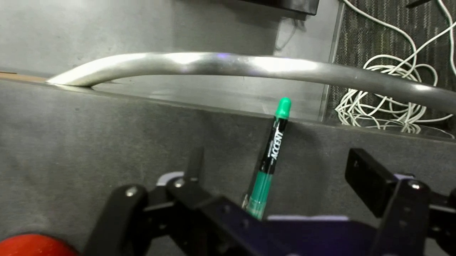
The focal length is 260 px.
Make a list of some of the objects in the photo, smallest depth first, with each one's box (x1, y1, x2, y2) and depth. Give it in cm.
- green highlighter: [243, 97, 291, 220], 19.6 cm
- curved metal handle: [46, 52, 456, 114], 26.9 cm
- white cable: [335, 0, 456, 133], 105.3 cm

